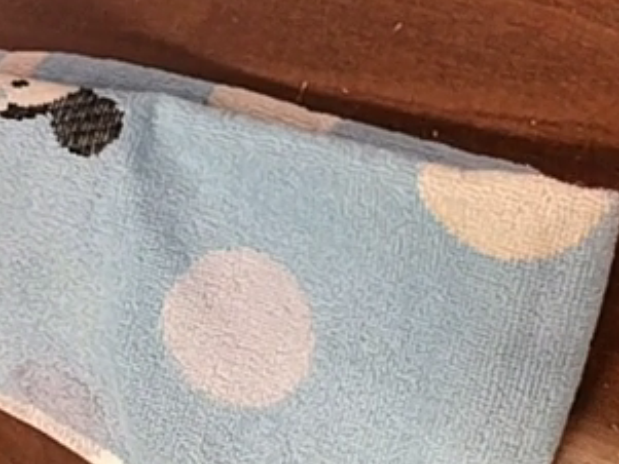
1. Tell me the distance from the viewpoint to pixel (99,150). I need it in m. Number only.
0.202
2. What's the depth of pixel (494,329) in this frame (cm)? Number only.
15.3
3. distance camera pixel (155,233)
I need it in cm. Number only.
19.9
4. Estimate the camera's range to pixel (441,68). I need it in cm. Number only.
18.5
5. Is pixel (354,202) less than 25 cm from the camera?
yes
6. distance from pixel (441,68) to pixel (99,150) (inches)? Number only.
4.0
